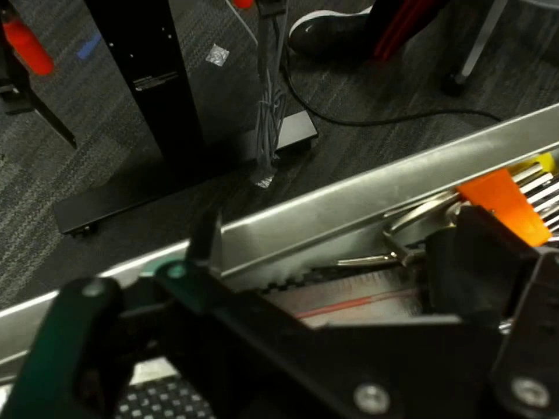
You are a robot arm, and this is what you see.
Checking: how far is point (453, 18) from point (94, 145)? [metres] Leave out the unit. -> 0.961
Estimate depth: point (296, 167). [metres] Leave out the unit. -> 1.001
I'm wondering how far point (422, 96) is from point (296, 167). [metres] Leave out the unit. -> 0.361
Depth to point (422, 96), please. [metres] Leave out the unit. -> 1.048
